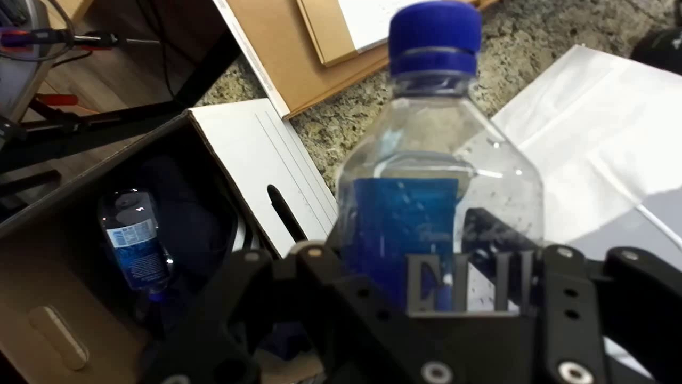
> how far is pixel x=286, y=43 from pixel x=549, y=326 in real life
I get 56.4 cm.
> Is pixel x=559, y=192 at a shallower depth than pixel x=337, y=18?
yes
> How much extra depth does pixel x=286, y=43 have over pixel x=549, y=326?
Pixel x=286, y=43 is 49.1 cm farther back.
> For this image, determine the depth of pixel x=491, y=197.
Maybe 11.4 cm.
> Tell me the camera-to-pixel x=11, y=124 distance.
It's 59.3 cm away.
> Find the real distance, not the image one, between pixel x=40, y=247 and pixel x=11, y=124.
Approximately 19.3 cm.
